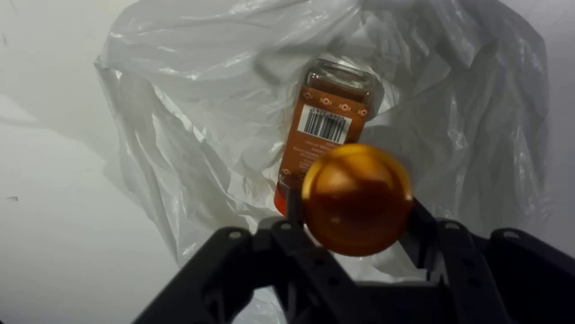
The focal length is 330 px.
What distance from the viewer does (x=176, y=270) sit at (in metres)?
0.363

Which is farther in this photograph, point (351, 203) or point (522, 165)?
point (522, 165)

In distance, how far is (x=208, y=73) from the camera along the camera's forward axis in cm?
20.3

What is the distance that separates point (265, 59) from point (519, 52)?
14.3 centimetres

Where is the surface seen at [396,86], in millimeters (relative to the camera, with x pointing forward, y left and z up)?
(195, -63, 46)

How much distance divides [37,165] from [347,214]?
0.328 metres

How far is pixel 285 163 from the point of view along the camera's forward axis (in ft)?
0.662

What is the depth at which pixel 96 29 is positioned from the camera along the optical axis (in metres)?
0.249

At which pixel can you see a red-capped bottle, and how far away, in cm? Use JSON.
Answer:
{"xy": [328, 108], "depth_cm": 19.0}

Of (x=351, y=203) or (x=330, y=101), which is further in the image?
(x=330, y=101)

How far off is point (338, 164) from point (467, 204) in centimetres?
10.6

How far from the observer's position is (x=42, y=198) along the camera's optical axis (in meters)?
0.347

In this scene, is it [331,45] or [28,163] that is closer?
[331,45]

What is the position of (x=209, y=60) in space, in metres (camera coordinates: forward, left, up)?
(0.200, 0.049, 0.062)

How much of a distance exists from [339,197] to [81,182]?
288 millimetres

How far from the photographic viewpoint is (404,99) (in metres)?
0.196

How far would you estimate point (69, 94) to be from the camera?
281 millimetres

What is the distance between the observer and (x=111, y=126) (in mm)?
287
